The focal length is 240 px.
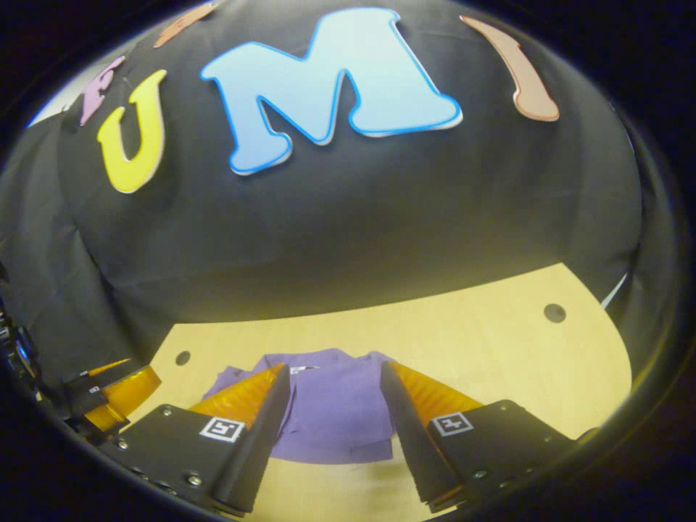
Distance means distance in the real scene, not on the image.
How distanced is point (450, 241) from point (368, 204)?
174mm

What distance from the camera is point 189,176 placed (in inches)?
12.81

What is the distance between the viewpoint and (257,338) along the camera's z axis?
0.48m

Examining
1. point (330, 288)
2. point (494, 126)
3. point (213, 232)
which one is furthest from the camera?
point (330, 288)

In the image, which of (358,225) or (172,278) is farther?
(172,278)

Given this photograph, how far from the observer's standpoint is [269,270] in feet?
1.48

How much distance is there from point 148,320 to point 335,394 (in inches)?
29.98

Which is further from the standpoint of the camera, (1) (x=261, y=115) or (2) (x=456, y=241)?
(2) (x=456, y=241)

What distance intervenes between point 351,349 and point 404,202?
0.31m

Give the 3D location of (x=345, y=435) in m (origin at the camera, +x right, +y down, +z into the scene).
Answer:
(0.002, 0.277, 0.241)

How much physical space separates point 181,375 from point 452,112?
2.628ft

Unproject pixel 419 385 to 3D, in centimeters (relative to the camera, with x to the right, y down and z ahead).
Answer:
(4.0, 7.6, 10.6)

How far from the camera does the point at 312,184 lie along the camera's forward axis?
0.33 metres

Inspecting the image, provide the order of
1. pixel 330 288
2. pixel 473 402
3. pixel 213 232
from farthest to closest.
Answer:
pixel 330 288 → pixel 213 232 → pixel 473 402

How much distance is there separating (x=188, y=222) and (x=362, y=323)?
1.416 feet

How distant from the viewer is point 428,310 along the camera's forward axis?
17.82 inches

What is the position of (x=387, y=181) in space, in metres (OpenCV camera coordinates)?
(0.061, -0.135, 0.328)

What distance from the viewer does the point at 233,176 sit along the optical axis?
0.33m

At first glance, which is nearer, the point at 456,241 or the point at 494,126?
the point at 494,126

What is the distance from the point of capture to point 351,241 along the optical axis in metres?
0.40

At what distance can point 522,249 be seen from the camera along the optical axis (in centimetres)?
41.2

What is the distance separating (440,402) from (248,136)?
39.9 cm

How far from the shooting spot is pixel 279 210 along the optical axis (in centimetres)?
36.5
